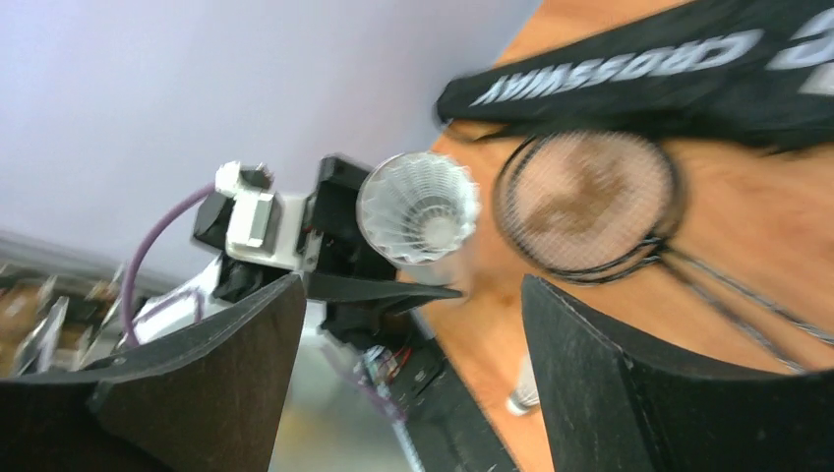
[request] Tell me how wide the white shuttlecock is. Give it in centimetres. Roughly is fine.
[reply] ~7 cm
